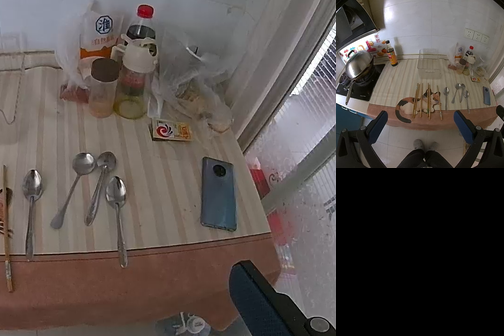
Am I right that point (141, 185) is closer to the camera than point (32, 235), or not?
Nope.
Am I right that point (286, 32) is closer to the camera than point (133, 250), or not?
Nope.
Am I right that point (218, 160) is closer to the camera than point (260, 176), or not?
Yep.
